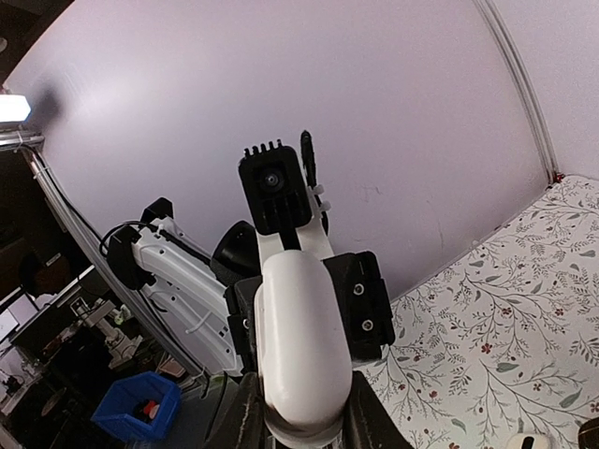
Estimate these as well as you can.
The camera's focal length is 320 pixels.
the surface at 430,430 or the surface at 141,412 in front: The surface at 430,430
the surface at 261,173 or the surface at 302,412 in front: The surface at 302,412
the surface at 142,133 or the surface at 315,396 in front: The surface at 315,396
the surface at 91,69 depth estimate: 52.0 cm
estimated 3D distance, the surface at 142,133 to the surface at 302,412: 63.2 cm
